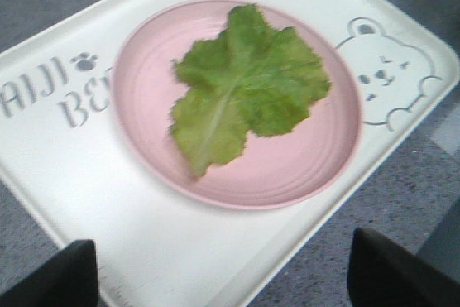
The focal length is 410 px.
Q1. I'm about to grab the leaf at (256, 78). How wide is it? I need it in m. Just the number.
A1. 0.106

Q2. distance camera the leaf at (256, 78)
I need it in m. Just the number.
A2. 0.327

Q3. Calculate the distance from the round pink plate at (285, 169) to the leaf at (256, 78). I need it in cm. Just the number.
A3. 7.6

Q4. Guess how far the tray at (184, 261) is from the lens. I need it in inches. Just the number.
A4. 11.1

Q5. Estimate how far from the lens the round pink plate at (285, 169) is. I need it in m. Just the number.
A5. 0.324

